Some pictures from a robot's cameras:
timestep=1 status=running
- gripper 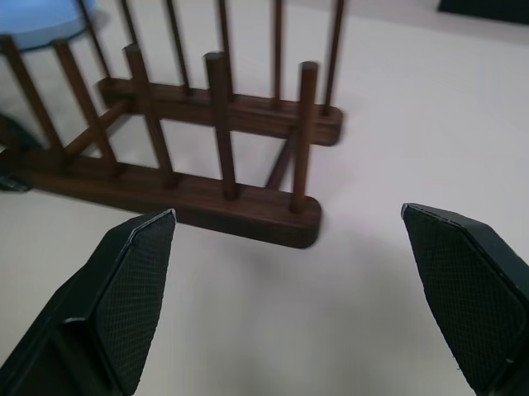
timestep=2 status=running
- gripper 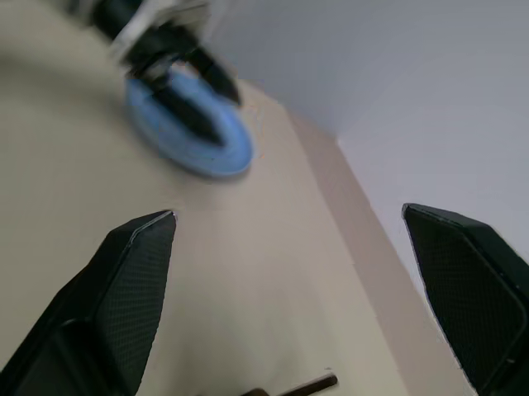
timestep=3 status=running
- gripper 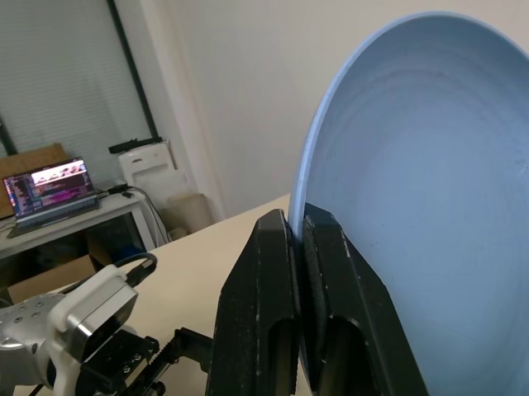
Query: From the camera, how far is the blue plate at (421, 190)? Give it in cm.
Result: roughly 14.0 cm
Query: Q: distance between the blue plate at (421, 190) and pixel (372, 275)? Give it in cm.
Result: roughly 8.9 cm
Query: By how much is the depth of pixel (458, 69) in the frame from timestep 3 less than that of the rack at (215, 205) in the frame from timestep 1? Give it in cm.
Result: 3.5 cm
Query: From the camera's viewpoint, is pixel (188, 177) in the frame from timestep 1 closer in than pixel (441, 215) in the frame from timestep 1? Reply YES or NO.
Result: NO
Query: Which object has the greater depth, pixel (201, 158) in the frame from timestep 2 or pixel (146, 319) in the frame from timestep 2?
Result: pixel (201, 158) in the frame from timestep 2
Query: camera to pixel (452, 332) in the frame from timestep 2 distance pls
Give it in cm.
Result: roughly 7.7 cm
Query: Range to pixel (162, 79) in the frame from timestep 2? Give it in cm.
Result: roughly 28.9 cm
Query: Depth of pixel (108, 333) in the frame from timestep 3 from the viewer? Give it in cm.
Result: roughly 21.5 cm
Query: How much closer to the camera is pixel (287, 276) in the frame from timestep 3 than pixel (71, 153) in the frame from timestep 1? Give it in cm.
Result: 15.2 cm
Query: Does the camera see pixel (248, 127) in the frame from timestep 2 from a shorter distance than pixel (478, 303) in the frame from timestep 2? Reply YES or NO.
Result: NO
